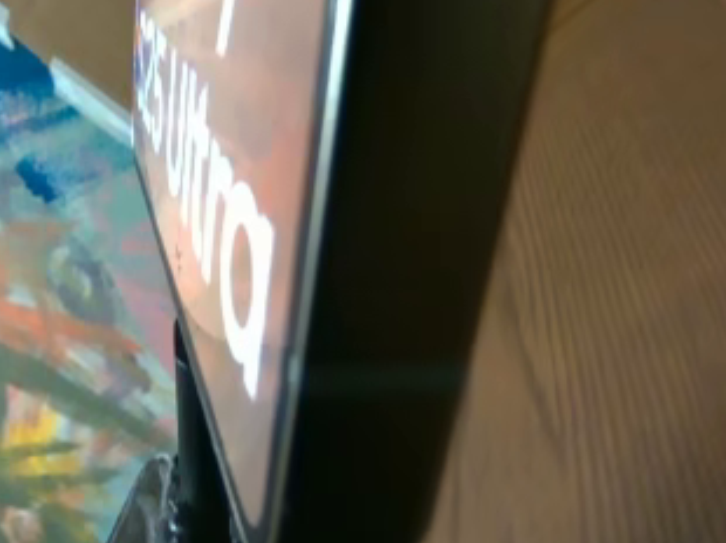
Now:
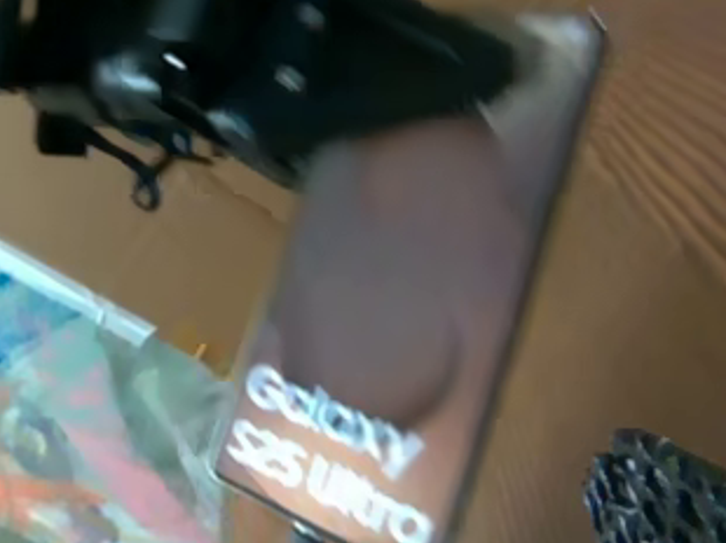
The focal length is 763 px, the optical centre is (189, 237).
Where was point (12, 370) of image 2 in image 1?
[67, 209]
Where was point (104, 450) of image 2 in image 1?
[148, 302]
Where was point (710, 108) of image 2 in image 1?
out of view
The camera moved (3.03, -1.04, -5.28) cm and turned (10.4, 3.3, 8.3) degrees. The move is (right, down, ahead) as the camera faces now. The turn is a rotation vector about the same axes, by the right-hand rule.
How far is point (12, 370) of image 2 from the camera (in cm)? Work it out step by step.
Same point in image 1: (67, 209)
Lens distortion: small
Without the rotation = (67, 209) rotated by (-10.4, -3.3, -8.3) degrees = (27, 370)
Parallax in x = 27 - 12 = 15 px
Pixels from centre = 27 - 189 = -162 px
Depth = (focal length × move right - pixels from centre × move ahead) / parallax = (763 × 3.03 - (-162) × (-5.28)) / 15 = (2311.89 - 855.36) / 15 = 1456.53 / 15 = 97.1 cm
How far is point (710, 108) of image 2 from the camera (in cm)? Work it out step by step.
Same point in image 1: out of view, so can't triangulate
Depth by eye ≈ 41.7 cm
